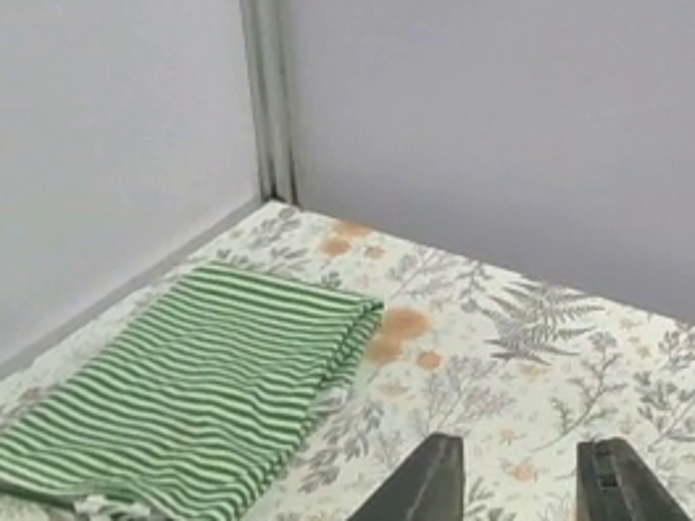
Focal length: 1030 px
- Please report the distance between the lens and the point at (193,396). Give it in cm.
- about 77.7 centimeters
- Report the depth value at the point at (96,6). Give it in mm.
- about 863 millimeters
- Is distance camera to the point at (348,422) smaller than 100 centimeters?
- yes
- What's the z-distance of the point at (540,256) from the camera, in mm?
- about 962 millimeters
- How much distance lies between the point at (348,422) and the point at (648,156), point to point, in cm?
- about 34.0 centimeters
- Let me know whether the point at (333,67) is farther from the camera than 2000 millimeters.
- no
